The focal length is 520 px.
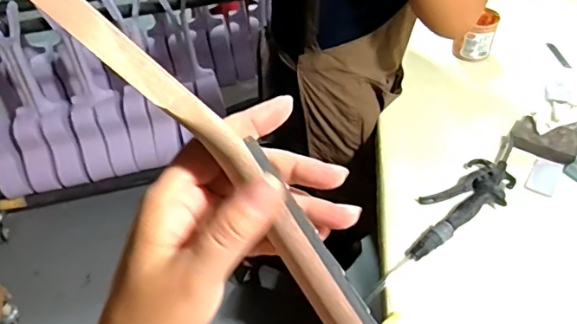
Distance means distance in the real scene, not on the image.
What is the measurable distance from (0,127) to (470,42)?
1.36 m

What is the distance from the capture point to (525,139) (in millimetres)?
876

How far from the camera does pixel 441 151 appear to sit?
909 mm

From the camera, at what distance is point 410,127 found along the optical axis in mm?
966

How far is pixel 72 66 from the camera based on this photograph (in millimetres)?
1753

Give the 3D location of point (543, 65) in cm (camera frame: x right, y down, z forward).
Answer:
(51.6, -19.5, 105.2)

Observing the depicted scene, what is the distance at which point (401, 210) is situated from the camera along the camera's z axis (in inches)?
31.49

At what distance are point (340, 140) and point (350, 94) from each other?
0.342 feet

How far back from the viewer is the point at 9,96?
1.79 meters

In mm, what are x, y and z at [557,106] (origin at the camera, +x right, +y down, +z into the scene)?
(499, -102, 966)

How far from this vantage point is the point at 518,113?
3.163ft

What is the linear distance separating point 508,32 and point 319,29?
20.15 inches

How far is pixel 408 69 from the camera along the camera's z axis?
3.579ft

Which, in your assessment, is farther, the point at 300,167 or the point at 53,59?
the point at 53,59

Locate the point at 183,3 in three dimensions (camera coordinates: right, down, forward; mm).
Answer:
(-312, -471, 1533)

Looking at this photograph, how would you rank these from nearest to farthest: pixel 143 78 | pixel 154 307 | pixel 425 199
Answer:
pixel 143 78 < pixel 154 307 < pixel 425 199

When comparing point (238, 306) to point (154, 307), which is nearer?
point (154, 307)

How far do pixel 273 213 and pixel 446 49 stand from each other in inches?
39.63

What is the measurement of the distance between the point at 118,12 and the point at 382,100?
3.016ft

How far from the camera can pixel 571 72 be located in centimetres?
103.3

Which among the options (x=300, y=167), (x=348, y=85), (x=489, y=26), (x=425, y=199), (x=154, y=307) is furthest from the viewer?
(x=489, y=26)

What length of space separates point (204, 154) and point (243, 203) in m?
0.04

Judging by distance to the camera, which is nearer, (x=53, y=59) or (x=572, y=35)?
(x=572, y=35)
